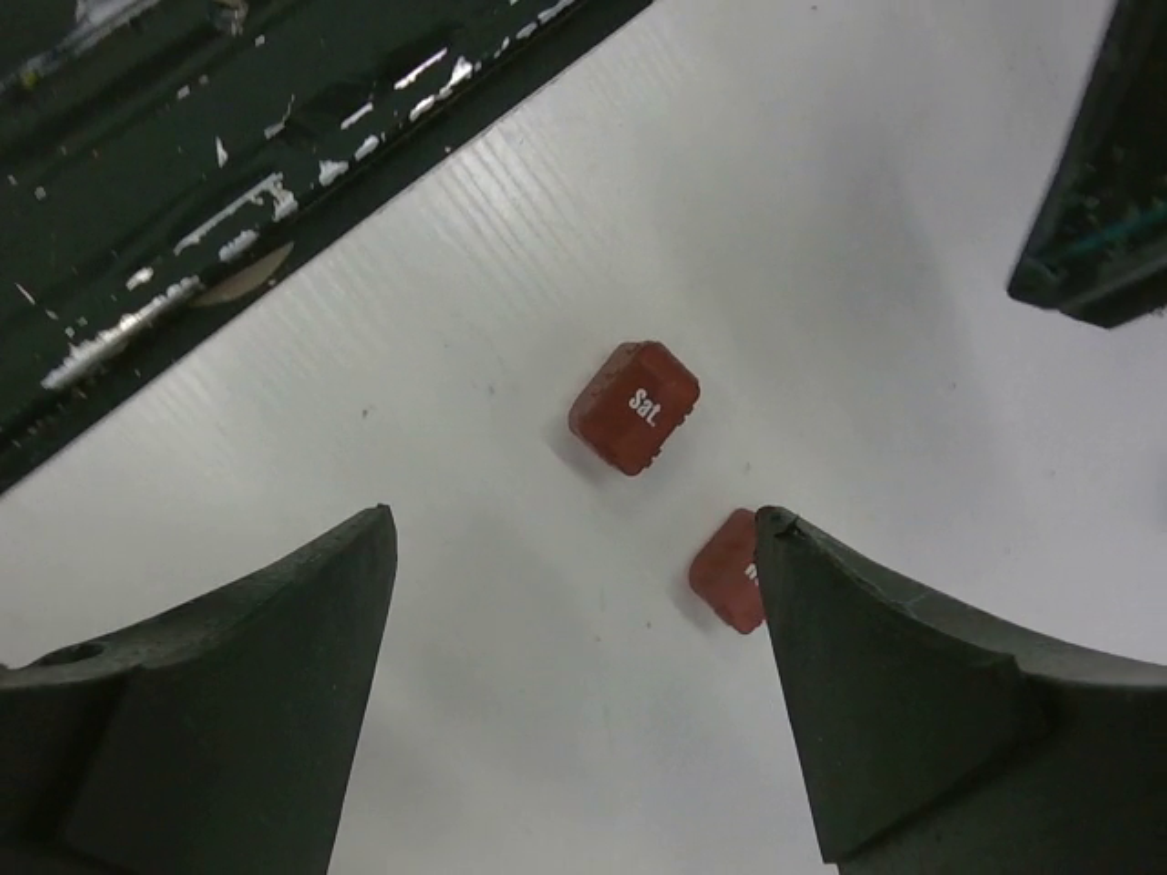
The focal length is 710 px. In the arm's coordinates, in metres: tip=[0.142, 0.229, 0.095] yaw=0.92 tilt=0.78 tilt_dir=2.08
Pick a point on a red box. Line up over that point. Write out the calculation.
Red box: at (642, 392)
Spot straight below the gripper: (474, 442)
Offset right in the image ≈ 0.049 m
Offset up in the image ≈ 0.017 m
Image right, in the arm's axes = (cos(yaw), sin(yaw)) = (cos(0.92), sin(0.92)) = (0.606, 0.796)
Image up, in the arm's axes = (-sin(yaw), cos(yaw)) = (-0.796, 0.606)
Move = offset right × image right + offset up × image up = 0.049 × (0.606, 0.796) + 0.017 × (-0.796, 0.606) = (0.016, 0.049) m
Goal = tip + move = (0.142, 0.229) + (0.016, 0.049) = (0.158, 0.278) m
Distance to move = √(0.016² + 0.049²) = 0.052 m
Lined up before the move (within 0.02 m)? 0.052 ≥ 0.02, so no
